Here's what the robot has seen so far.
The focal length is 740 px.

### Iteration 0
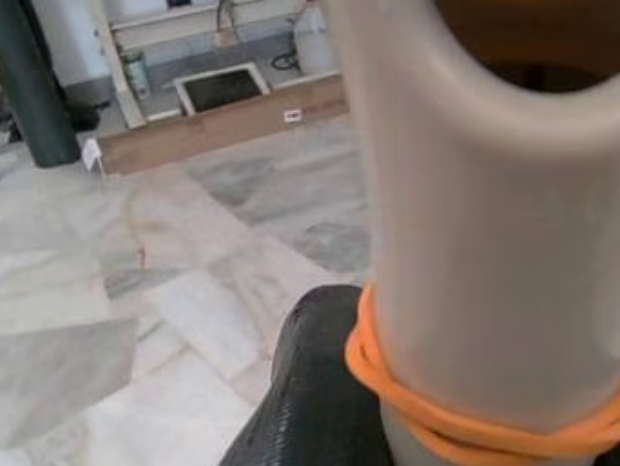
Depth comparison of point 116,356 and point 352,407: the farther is point 116,356.

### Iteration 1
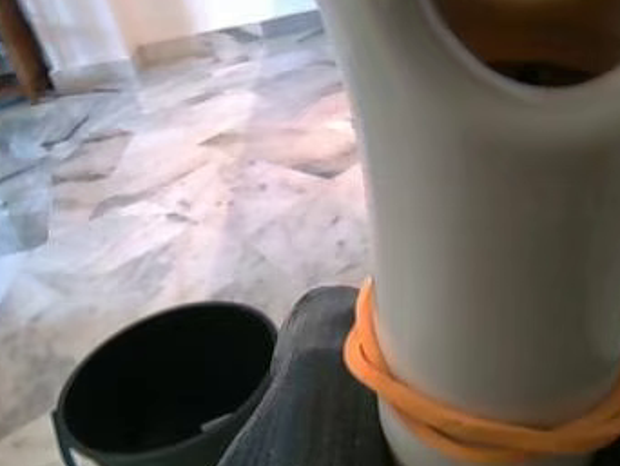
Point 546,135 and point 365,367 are 2.7 cm apart.
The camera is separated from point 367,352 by 6.3 cm.

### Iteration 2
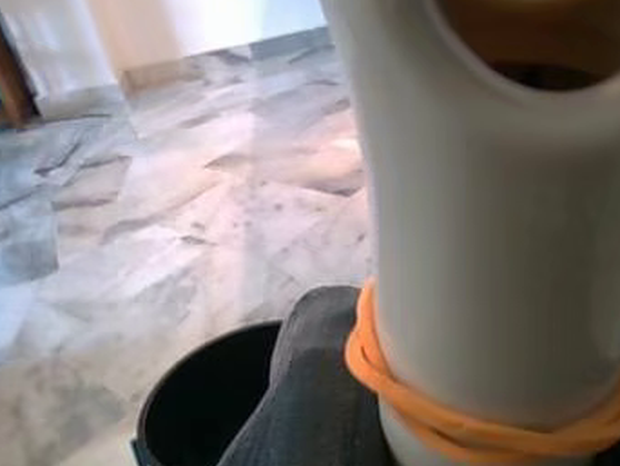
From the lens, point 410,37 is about 6.8 cm away.
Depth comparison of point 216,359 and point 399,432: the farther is point 216,359.

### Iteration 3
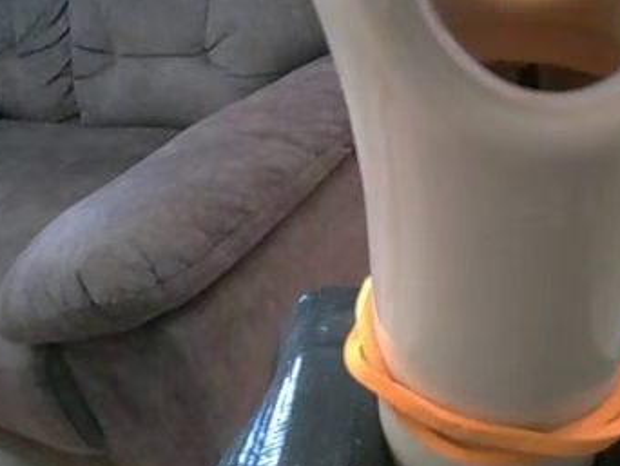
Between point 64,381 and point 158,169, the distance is 27.3 cm.
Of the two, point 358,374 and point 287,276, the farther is point 287,276.

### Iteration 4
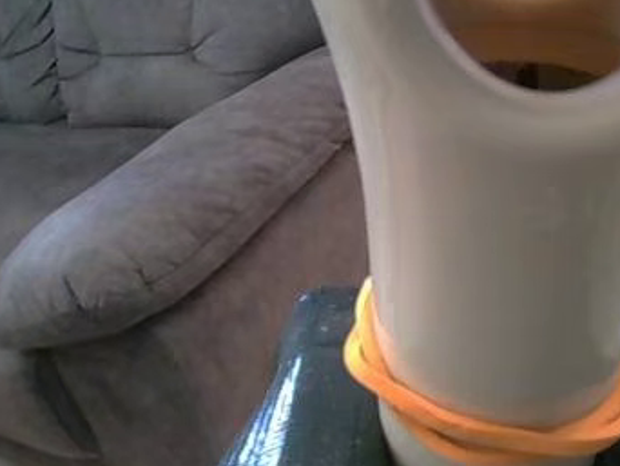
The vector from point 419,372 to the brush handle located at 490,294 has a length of 1.5 cm.
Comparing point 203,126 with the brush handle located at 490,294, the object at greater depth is point 203,126.
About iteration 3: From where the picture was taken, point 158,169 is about 88.0 cm away.

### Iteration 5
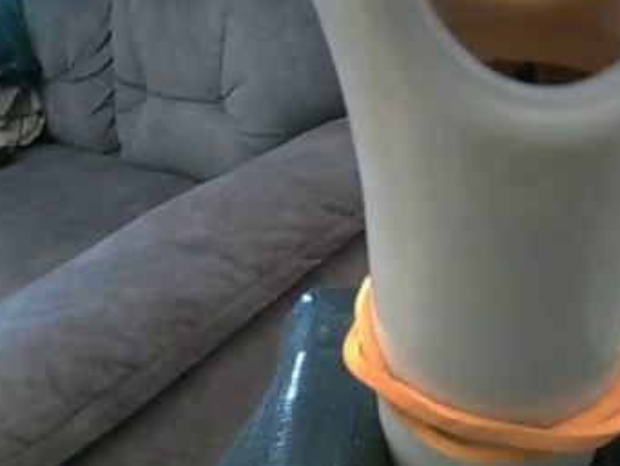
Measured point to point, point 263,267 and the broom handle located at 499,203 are 65.8 cm apart.
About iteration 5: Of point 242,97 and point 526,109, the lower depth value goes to point 526,109.
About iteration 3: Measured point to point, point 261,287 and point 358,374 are 78.5 cm apart.
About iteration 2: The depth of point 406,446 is 6.3 cm.
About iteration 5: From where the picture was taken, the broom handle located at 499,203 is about 6.8 cm away.
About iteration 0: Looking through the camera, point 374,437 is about 6.7 cm away.
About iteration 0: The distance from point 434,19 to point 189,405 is 119.3 cm.
